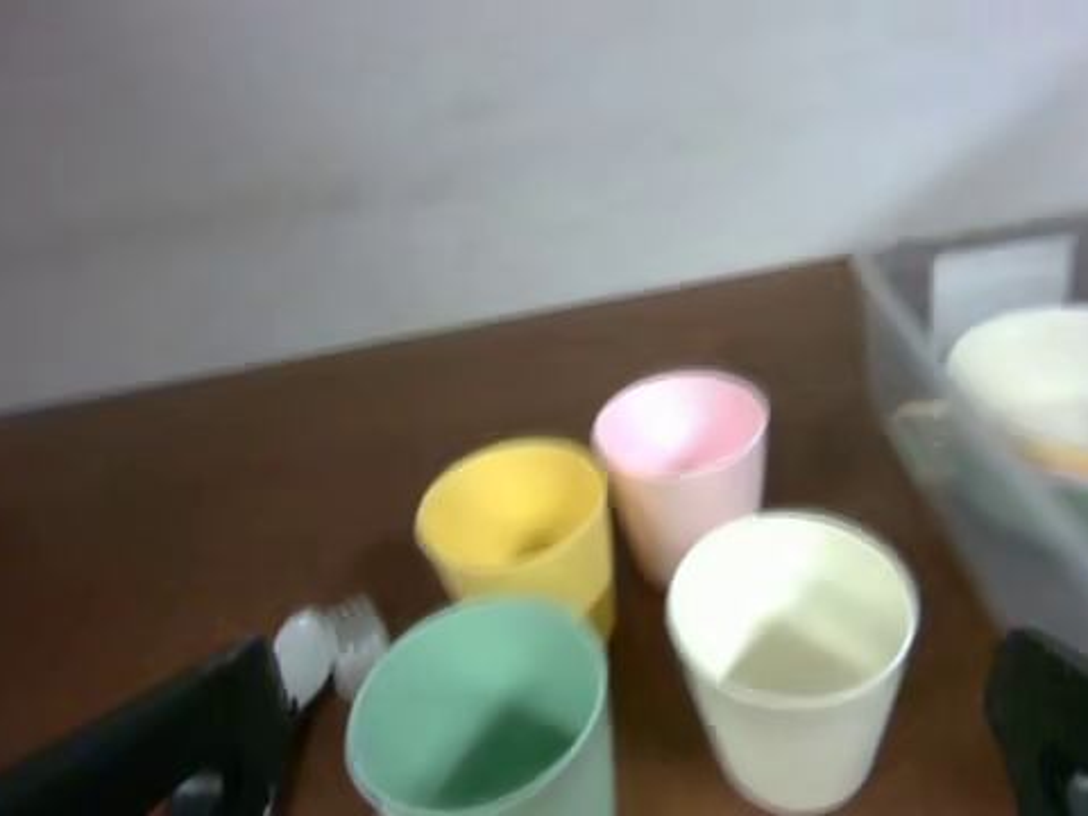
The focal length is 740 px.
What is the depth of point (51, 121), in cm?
51.6
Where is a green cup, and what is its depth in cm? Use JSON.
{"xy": [479, 735], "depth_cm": 27.0}
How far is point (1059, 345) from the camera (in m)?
0.37
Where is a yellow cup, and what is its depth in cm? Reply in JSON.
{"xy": [515, 536], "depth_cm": 33.6}
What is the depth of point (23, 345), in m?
0.60
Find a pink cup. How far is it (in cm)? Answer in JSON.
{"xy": [681, 427], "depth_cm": 36.0}
